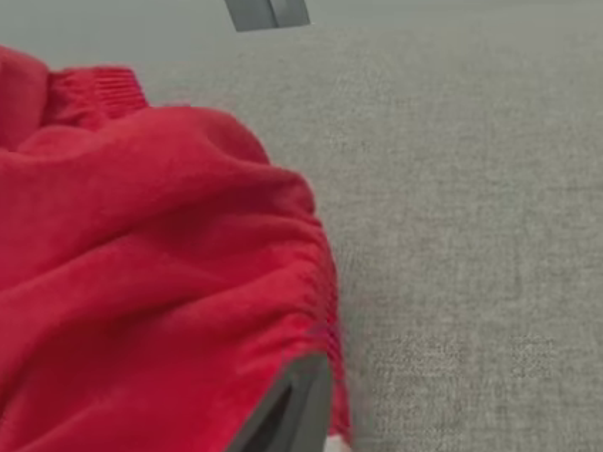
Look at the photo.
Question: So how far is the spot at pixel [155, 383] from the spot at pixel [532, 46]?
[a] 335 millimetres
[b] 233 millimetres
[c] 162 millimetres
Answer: [b] 233 millimetres

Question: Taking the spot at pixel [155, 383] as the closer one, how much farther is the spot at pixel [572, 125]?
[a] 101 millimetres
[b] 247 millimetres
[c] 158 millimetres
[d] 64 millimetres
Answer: [a] 101 millimetres

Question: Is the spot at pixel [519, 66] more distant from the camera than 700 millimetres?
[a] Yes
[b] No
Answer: [b] No

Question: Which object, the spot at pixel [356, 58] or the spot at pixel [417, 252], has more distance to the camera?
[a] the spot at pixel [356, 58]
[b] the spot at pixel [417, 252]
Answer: [a] the spot at pixel [356, 58]

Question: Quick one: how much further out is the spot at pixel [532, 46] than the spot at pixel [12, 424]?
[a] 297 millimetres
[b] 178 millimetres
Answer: [b] 178 millimetres

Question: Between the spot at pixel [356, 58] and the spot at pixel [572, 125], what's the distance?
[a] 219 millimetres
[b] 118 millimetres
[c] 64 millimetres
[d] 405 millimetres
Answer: [b] 118 millimetres

